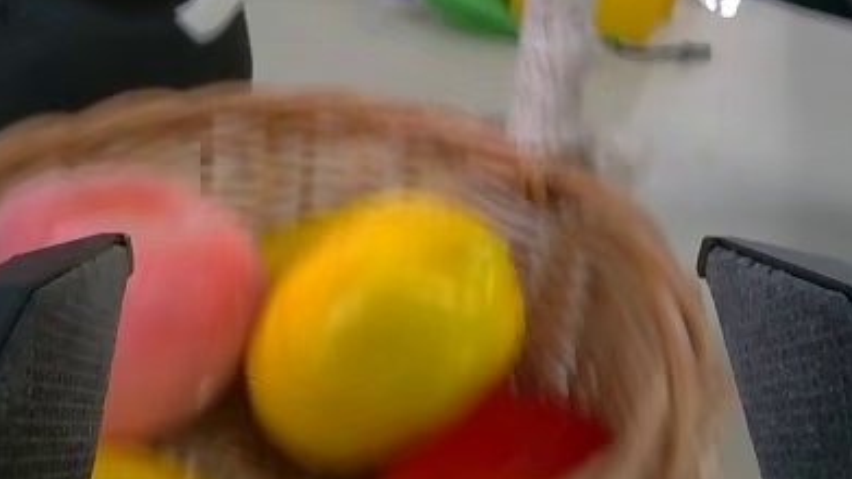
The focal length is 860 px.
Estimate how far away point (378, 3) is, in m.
0.651
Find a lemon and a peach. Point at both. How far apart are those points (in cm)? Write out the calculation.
Lemon: at (391, 325), depth ≈ 18.7 cm
Peach: at (197, 286), depth ≈ 20.9 cm
Gap across the image ≈ 4.6 cm
Depth gap = 20.9 - 18.7 = 2.2 cm
Total distance = √(gap across the image² + depth gap²) = √(4.6² + 2.2²) = 5.1 cm
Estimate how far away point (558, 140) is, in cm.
22.8
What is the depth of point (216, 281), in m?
0.212
